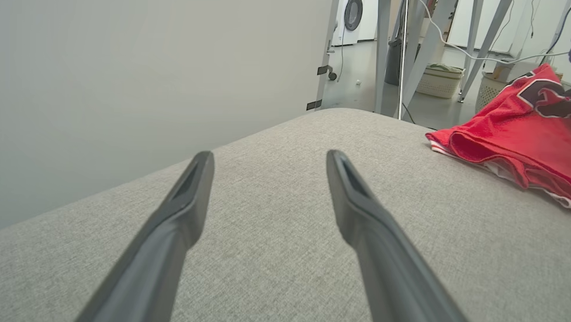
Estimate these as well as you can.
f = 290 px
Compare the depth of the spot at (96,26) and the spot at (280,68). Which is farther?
The spot at (280,68)
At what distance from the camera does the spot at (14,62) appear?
302 millimetres
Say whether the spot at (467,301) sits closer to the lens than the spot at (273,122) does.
Yes
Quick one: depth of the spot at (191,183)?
88 millimetres
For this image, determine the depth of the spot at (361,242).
79 millimetres
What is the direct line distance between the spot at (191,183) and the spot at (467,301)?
199 millimetres
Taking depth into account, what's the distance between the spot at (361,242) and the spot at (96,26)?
436 millimetres
